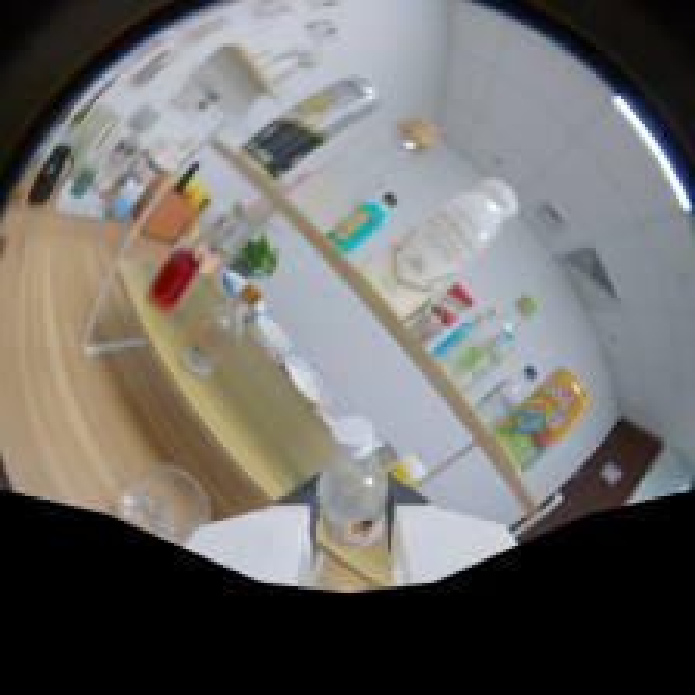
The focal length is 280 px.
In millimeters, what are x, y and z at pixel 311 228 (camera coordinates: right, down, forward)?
(-24, -81, 167)

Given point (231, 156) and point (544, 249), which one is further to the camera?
point (544, 249)

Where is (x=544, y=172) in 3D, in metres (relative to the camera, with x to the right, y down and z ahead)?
(1.304, -1.177, 1.095)

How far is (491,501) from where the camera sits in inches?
78.92

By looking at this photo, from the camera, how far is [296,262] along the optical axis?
6.646 ft

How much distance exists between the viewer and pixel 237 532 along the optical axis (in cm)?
6.7

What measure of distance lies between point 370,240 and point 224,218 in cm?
147.7

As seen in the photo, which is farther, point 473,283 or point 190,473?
point 473,283

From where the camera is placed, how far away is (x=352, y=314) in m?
2.00

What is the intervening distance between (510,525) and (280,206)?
3.22 m

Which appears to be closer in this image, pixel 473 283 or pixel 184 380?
pixel 184 380

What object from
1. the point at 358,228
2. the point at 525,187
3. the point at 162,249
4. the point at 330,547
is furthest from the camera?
the point at 525,187

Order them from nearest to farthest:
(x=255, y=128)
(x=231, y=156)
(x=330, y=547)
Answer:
(x=231, y=156) < (x=330, y=547) < (x=255, y=128)

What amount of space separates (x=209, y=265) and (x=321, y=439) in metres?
0.54

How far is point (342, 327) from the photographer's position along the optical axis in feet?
6.64

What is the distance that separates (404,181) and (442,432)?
6.703 ft

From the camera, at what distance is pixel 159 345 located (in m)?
0.21

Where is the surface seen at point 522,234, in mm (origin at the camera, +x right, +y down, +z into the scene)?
(1449, -955, 1743)

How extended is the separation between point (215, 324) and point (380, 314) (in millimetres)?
137

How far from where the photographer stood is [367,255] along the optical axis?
1.94 meters

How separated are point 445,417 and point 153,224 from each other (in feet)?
7.00

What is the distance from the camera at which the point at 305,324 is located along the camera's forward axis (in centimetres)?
206.5

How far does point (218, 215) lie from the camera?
0.63 m
